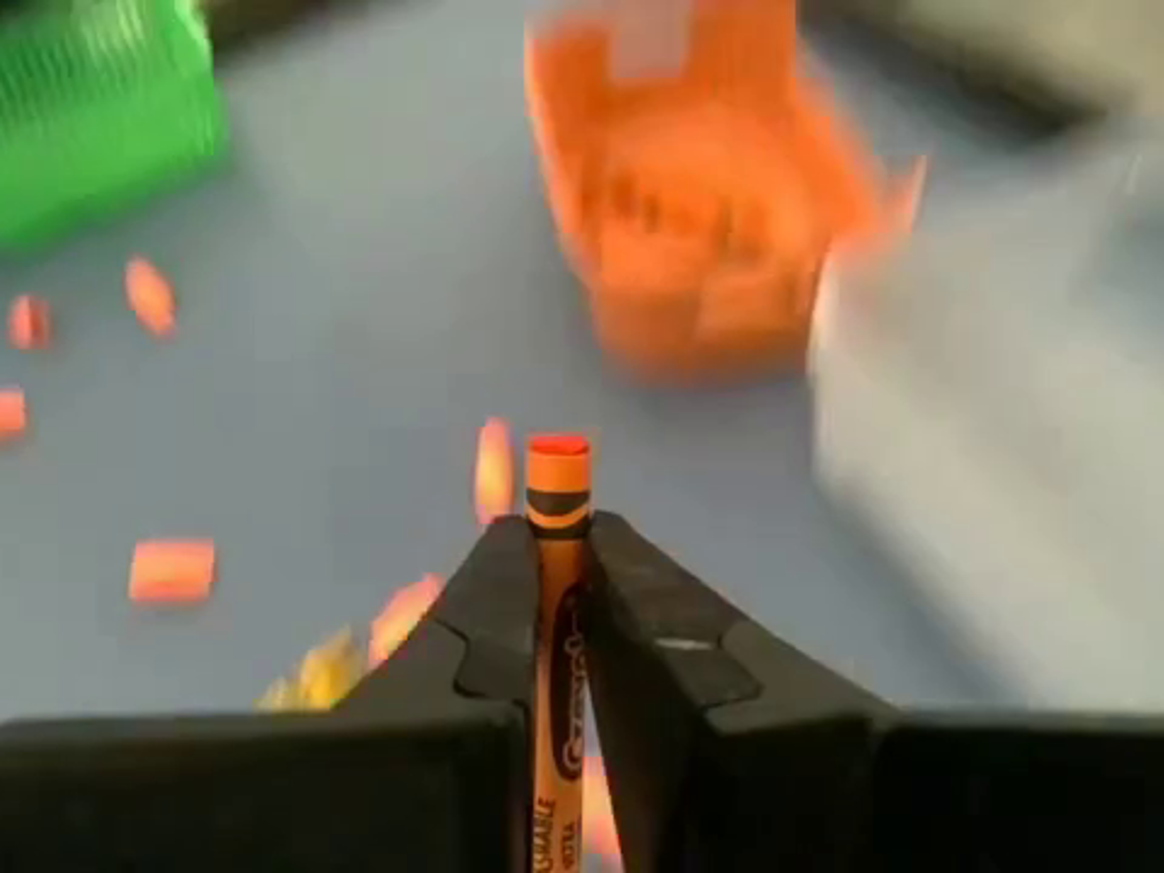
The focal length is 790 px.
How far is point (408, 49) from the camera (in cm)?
45.3
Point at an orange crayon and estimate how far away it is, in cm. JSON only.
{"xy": [558, 464], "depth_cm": 9.7}
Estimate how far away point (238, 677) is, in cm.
23.9
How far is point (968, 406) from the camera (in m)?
0.244
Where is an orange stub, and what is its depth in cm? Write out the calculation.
Position in the image: (170, 568)
Edges: (132, 572), (212, 572)
Span in pixels = 212 - 132 = 80 px
Actual span ≈ 2.8 cm
Depth = focal length * actual span / span in pixels = 790 * 2.8 / 80 = 27.6 cm
